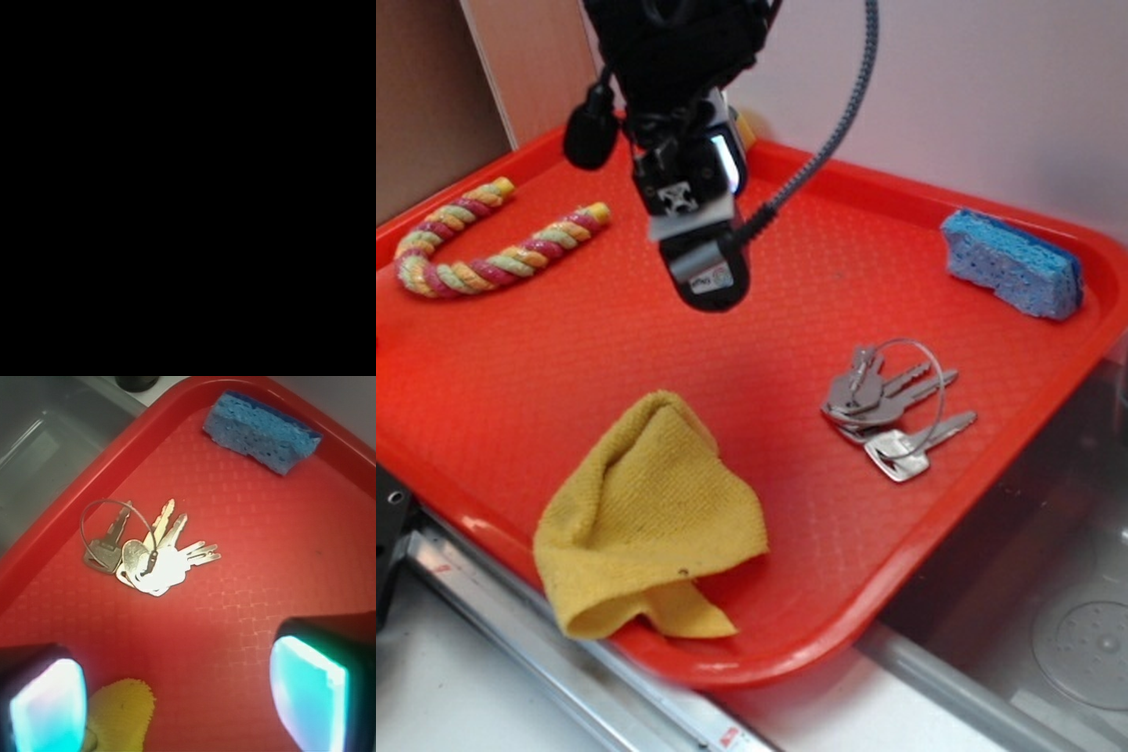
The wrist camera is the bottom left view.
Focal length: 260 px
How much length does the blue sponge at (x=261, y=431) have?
Somewhere around 6.4 centimeters.
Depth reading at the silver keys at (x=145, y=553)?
The depth is 15.3 centimeters.
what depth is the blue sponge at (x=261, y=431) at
14.8 centimeters, roughly.
